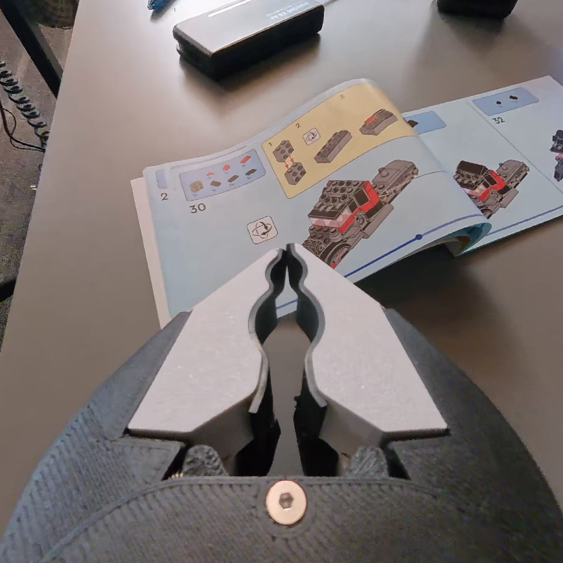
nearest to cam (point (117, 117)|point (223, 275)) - point (223, 275)
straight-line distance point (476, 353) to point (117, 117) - 28.9 centimetres
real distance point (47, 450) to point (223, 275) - 11.3 centimetres
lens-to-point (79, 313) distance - 17.5 centimetres
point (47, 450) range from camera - 14.4 centimetres
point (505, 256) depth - 19.9 centimetres
